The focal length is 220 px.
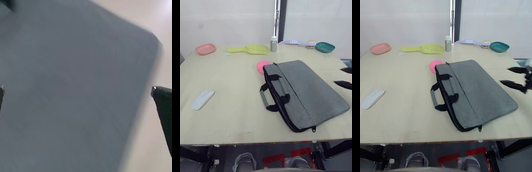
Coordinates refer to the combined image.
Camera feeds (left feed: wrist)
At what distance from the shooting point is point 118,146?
22.6 cm

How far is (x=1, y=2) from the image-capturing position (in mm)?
285

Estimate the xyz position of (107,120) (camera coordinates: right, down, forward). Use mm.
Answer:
(23, 38, 244)

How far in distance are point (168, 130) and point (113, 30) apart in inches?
11.36

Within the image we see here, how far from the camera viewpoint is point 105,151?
0.22 metres

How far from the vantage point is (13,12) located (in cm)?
28.5

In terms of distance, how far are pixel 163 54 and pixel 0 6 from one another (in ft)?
0.86

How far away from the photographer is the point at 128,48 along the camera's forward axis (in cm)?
34.5

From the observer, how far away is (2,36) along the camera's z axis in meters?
0.26

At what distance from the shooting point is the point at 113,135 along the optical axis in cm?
23.3

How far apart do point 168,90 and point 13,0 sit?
274 millimetres

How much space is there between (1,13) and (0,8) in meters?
0.01

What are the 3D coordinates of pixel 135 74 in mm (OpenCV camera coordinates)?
(69, -17, 313)

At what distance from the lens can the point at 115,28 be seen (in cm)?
36.7
